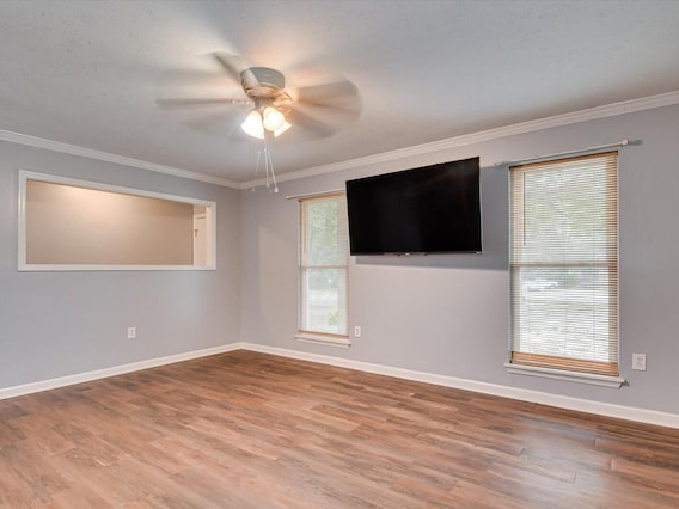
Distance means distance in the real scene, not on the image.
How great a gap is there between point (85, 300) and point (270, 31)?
3388mm

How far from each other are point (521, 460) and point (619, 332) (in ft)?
4.47

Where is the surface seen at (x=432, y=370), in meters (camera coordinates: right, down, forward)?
(0.90, 1.14, 3.86)

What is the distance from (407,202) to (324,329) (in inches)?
73.1

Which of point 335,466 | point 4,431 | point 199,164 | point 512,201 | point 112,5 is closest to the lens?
point 112,5

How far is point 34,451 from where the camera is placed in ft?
8.07

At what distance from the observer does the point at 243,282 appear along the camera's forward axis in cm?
553

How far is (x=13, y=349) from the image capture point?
3519 mm

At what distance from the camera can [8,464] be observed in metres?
2.30

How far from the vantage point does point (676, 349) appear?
2754mm

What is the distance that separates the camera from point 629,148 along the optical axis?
293 cm

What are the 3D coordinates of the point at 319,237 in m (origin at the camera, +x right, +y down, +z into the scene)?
(-0.24, -0.21, 4.81)

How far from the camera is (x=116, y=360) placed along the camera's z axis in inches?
166

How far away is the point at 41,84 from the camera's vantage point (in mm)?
2569

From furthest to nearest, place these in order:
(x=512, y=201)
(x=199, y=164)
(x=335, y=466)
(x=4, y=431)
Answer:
(x=199, y=164), (x=512, y=201), (x=4, y=431), (x=335, y=466)

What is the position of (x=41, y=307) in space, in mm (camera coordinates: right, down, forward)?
(-2776, 495, 3693)

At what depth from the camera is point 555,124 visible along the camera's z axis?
3.21 metres

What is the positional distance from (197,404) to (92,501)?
1353 mm

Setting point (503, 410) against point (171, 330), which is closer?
point (503, 410)

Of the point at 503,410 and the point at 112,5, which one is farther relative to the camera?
the point at 503,410

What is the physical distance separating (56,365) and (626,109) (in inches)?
210

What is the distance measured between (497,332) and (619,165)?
1.62m

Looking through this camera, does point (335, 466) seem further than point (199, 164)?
No
